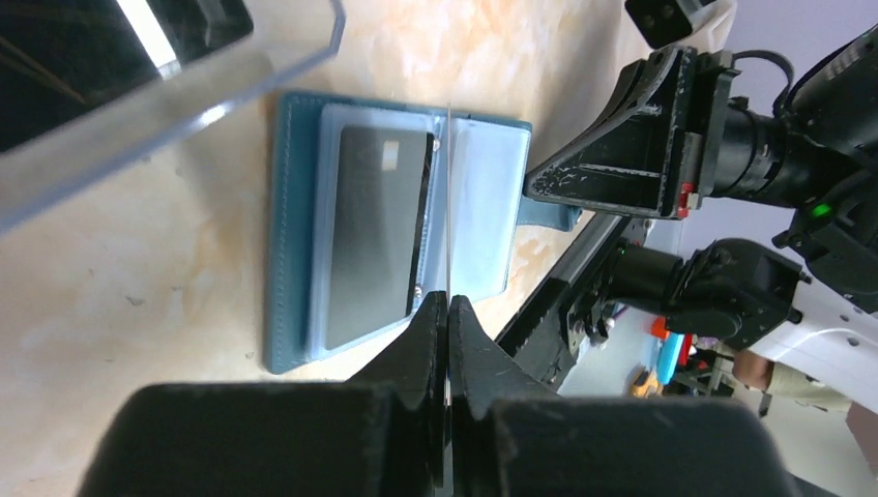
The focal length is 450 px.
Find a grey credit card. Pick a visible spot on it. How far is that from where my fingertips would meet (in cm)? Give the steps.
Where the fingertips would meet: at (446, 306), depth ~ 14.9 cm
Grey credit card: at (385, 155), depth ~ 17.8 cm
Ahead = object depth - fingertip depth = 17.8 - 14.9 = 2.9 cm
Right of the fingertips ~ -2.4 cm
Down from the fingertips ~ -5.6 cm
Total distance = sqrt(ahead**2 + right**2 + down**2) = sqrt(2.9**2 + (-2.4)**2 + (-5.6)**2) = 6.7 cm
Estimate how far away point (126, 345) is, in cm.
12.9
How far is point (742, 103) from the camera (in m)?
0.283
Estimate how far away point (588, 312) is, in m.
0.424
